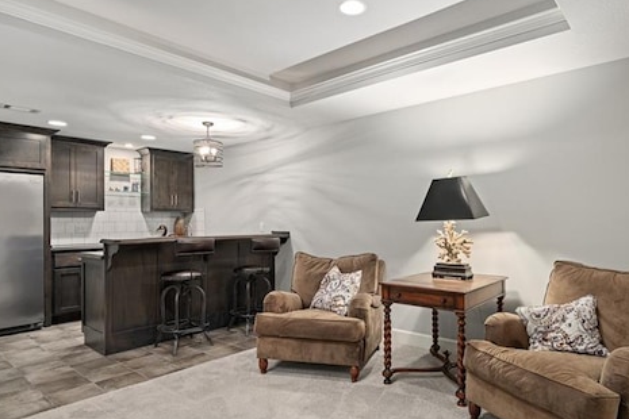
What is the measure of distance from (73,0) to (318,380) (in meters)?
3.08

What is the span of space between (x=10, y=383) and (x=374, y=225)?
343 centimetres

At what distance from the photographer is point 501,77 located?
3.45 metres

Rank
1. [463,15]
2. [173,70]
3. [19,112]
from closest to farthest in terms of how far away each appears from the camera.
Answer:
[463,15], [173,70], [19,112]

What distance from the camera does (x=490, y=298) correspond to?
3162mm

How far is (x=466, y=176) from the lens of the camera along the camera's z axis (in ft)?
12.7

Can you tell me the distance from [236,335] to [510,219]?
3137mm

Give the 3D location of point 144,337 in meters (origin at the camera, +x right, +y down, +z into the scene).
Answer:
(-1.71, 1.31, 4.48)

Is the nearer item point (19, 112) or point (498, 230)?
point (498, 230)

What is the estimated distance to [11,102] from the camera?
4.44 meters

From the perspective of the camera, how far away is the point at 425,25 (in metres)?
3.09

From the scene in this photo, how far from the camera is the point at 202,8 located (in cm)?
289

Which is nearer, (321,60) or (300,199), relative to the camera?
(321,60)

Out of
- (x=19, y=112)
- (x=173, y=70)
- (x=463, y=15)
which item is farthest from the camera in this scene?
(x=19, y=112)

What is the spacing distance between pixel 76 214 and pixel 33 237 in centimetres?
106

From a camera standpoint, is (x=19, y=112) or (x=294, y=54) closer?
(x=294, y=54)

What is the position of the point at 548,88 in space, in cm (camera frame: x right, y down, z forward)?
(192, -99, 336)

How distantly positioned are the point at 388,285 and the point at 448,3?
1972mm

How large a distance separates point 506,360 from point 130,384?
9.13ft

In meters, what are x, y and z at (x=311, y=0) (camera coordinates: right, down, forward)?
(-0.01, -1.31, 2.74)

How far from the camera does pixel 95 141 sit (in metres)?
6.31

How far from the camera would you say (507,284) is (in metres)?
3.55

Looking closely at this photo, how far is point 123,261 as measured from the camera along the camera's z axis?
174 inches
